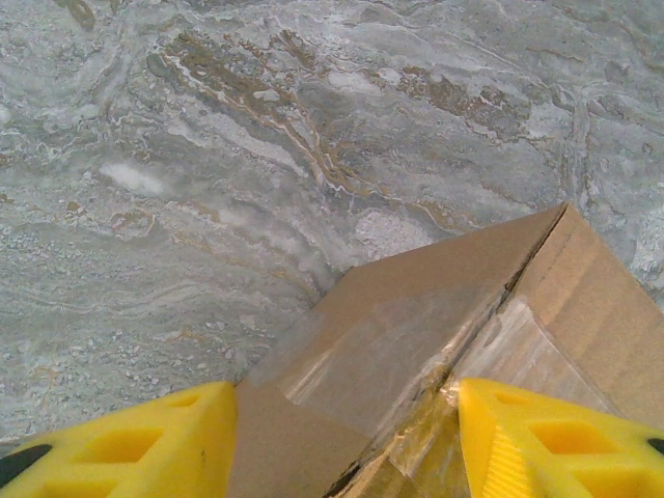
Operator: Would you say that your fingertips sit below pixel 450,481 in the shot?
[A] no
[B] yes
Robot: A
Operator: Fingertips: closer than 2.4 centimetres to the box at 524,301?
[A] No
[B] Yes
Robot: A
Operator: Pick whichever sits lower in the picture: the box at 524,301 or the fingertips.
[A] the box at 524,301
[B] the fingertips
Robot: B
